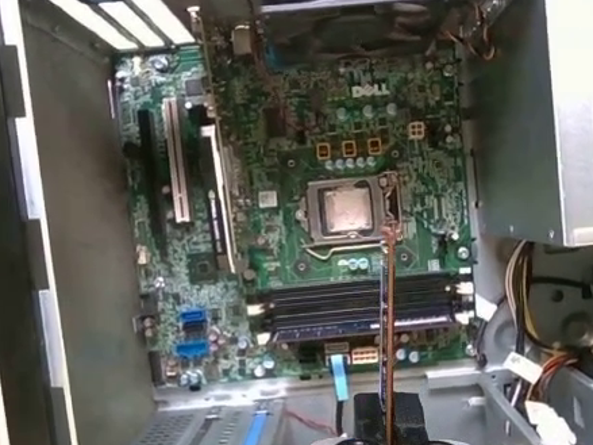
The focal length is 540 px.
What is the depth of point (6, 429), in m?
0.240
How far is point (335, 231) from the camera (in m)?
0.384
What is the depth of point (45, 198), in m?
0.238
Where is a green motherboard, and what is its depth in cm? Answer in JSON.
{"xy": [328, 152], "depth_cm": 37.8}
